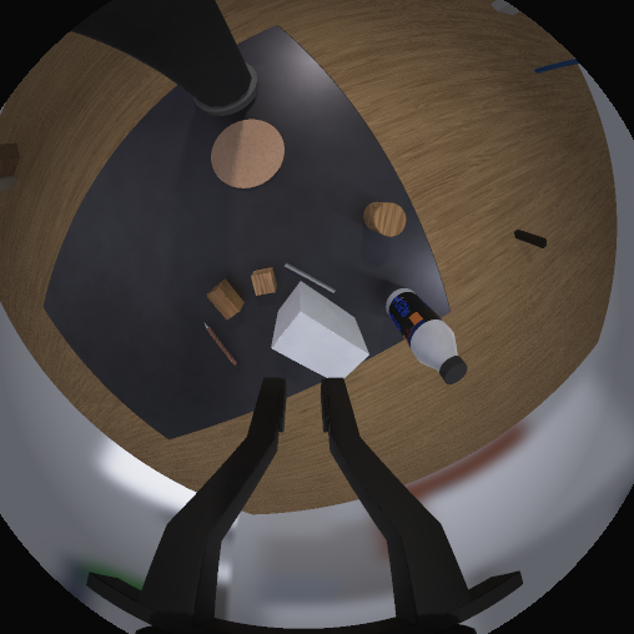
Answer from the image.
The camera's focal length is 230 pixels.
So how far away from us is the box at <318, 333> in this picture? 10.2 inches
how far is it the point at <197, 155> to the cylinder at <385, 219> 10.4 inches
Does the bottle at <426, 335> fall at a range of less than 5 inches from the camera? no
